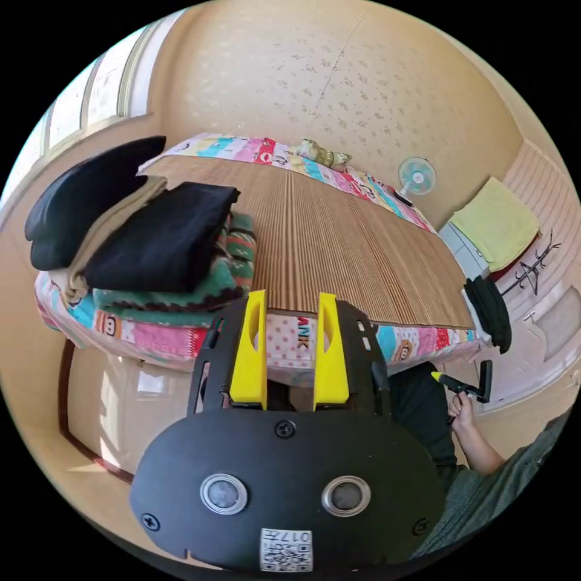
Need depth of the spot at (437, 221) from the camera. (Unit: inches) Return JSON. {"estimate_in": 73.8}
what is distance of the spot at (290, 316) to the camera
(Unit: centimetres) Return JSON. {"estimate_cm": 41.7}
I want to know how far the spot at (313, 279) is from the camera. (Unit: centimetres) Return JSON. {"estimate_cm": 50.6}
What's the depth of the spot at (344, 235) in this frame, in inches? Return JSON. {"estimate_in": 27.6}
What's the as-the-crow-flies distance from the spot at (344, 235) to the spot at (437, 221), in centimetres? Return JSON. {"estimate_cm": 239.9}
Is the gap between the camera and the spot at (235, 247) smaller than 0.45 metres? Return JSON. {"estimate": true}
